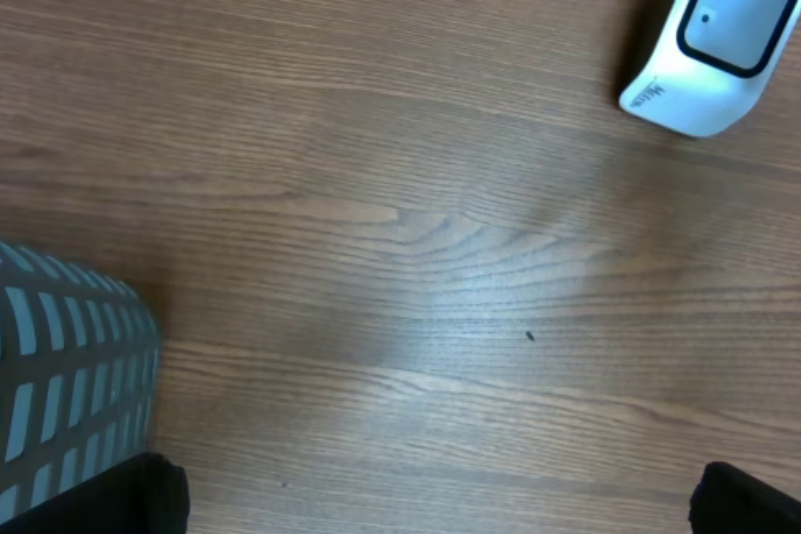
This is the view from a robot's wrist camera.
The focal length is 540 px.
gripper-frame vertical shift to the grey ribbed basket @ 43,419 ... down: 6 centimeters
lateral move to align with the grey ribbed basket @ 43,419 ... left: 15 centimeters
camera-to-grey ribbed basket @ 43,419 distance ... 20 centimeters
